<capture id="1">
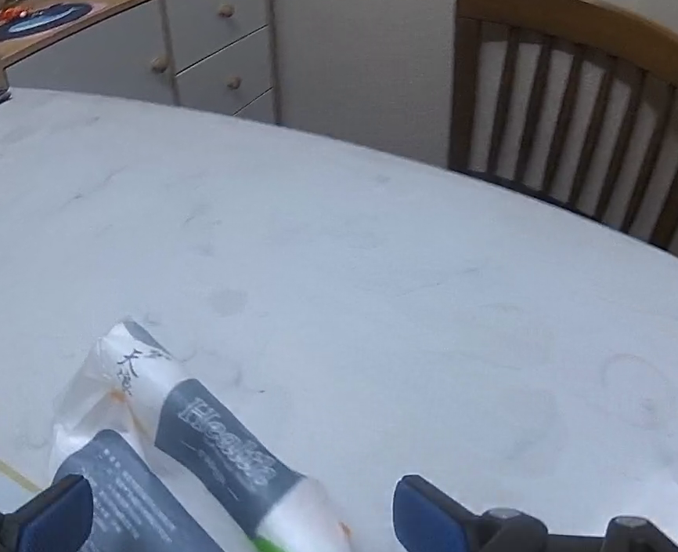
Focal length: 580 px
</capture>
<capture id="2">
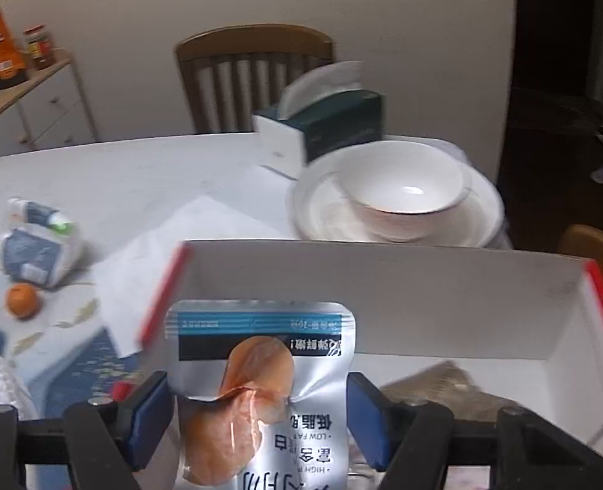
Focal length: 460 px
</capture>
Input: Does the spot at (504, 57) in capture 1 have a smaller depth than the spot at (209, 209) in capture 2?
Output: No
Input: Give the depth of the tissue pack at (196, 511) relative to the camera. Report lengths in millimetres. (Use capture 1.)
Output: 162
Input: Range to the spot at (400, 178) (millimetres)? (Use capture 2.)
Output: 415
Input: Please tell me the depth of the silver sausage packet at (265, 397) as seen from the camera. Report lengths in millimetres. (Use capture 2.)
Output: 134
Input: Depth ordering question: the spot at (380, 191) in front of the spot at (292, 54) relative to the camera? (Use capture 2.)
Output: Yes
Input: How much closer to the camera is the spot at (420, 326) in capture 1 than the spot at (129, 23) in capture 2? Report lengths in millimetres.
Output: 869
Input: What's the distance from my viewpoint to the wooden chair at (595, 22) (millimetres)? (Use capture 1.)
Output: 774
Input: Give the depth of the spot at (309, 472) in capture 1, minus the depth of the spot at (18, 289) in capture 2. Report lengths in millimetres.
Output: -178
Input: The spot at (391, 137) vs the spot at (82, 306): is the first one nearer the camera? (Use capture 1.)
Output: No
